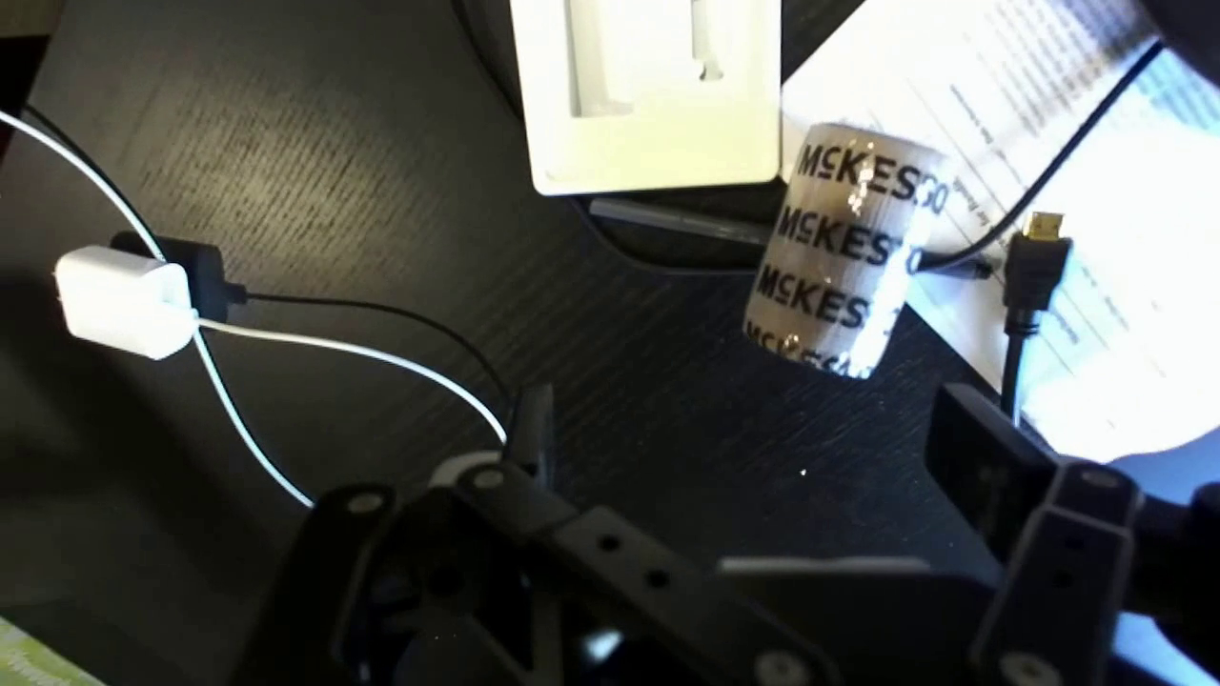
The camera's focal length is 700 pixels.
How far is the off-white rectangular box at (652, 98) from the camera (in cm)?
24.7
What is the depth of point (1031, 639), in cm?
7.4
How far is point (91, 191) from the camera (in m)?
0.320
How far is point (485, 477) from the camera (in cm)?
11.5
